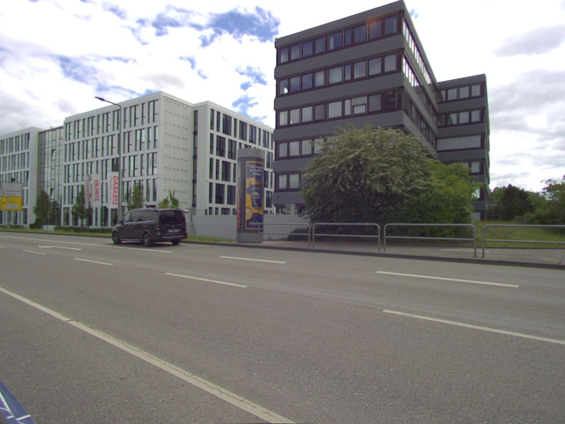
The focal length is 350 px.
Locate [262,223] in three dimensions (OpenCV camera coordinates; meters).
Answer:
(-1.04, 0.57, 18.58)

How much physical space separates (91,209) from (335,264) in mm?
45564

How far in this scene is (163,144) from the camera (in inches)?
1866

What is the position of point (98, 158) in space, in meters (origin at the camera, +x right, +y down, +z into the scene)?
(-28.53, -8.08, 53.98)

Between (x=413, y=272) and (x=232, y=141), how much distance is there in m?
49.8

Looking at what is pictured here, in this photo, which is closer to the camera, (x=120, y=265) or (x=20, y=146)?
(x=120, y=265)

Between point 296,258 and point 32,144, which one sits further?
point 32,144

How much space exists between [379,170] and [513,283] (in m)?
9.37

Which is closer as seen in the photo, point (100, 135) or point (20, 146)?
point (100, 135)

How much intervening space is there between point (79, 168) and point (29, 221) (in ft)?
63.3

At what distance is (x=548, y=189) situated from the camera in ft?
60.3

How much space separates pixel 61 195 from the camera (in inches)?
2427

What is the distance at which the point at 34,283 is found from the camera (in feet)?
26.5

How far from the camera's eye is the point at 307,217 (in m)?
20.6

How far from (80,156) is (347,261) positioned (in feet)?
192

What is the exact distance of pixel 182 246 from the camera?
17.6 meters

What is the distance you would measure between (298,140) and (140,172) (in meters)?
25.0

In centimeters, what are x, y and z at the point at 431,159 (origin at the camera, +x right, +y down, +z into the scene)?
(699, -239, 1667)

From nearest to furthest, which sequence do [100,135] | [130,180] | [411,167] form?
[411,167] → [130,180] → [100,135]

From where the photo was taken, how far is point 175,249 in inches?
638

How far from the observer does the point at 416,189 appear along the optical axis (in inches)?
613

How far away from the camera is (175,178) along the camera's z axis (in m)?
49.2

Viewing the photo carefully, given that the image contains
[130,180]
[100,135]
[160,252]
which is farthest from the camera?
[100,135]
